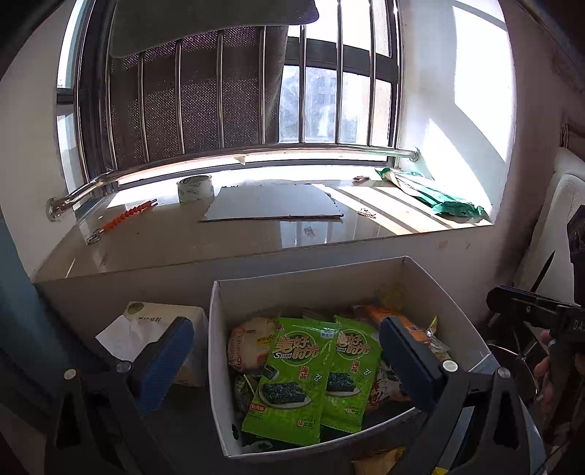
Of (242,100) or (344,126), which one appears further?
(344,126)

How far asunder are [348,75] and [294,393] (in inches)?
33.41

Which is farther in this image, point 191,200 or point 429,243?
point 191,200

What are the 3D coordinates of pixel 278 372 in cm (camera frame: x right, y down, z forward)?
(-1.1, 12.6, 21.4)

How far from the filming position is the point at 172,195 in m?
0.559

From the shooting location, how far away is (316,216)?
0.422 metres

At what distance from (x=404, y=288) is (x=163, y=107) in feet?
2.545

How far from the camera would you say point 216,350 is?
0.209 metres

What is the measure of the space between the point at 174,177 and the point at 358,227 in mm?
678

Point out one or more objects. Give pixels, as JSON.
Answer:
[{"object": "white box", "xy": [219, 365]}]

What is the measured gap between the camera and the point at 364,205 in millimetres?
488

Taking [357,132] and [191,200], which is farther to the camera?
[357,132]

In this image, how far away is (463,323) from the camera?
0.684 feet

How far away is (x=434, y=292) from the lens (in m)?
0.265

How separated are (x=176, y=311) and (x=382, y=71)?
99.7cm

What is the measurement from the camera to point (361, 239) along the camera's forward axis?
0.361m

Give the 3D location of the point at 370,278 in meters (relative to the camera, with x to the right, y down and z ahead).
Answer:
(0.121, 0.037, 0.314)

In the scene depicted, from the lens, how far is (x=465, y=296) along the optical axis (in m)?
0.622
